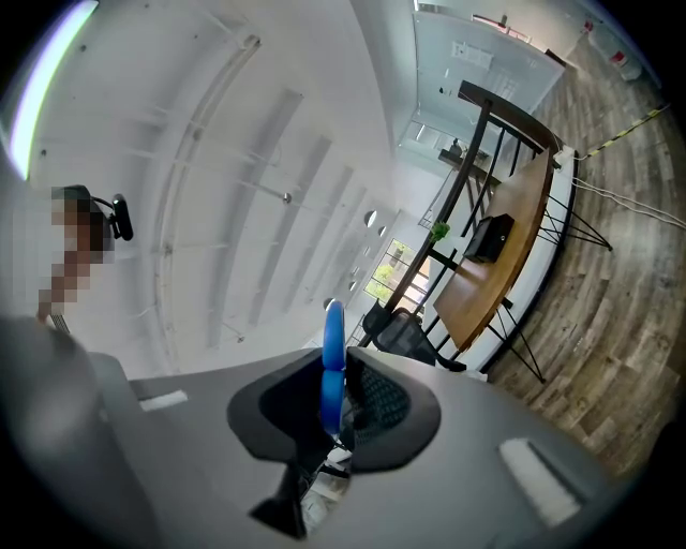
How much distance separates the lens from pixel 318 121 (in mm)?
2630

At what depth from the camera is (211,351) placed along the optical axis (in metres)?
3.205

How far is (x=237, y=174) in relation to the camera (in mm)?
2083

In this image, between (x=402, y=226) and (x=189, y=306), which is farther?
(x=402, y=226)

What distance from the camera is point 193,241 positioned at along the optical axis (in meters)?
1.998

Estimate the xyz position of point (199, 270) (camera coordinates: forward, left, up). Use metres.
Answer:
(2.306, 2.386, -0.027)

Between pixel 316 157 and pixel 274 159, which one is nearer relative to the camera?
pixel 274 159

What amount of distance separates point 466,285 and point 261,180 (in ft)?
10.121

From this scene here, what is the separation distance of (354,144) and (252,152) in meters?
2.191

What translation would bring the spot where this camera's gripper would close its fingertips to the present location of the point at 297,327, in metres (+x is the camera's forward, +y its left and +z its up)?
(5.933, 1.592, -2.226)

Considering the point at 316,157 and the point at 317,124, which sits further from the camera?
the point at 316,157

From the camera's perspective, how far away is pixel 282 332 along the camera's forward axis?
5.365 meters

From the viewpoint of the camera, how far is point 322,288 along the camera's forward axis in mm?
6802

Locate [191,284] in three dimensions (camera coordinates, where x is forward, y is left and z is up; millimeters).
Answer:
(2246, 2551, -269)

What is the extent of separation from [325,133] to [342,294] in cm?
664.1

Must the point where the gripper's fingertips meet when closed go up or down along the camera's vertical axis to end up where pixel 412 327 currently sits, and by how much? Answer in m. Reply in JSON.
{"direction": "down", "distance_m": 0.324}

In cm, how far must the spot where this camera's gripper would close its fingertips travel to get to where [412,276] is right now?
123.2

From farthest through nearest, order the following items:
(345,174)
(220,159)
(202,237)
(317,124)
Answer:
(345,174) > (317,124) > (202,237) > (220,159)

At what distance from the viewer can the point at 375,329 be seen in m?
1.180

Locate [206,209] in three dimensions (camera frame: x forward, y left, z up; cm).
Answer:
(195.7, 197.4, 89.2)

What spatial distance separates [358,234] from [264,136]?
17.802 feet

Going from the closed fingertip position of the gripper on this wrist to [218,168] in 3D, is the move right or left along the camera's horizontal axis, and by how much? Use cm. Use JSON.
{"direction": "left", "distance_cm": 170.1}

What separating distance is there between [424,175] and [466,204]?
1.689 m

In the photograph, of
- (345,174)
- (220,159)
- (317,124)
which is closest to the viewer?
(220,159)

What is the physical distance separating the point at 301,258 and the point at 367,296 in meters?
4.537

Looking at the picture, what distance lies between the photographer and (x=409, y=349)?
98.1cm

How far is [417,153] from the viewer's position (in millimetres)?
3165
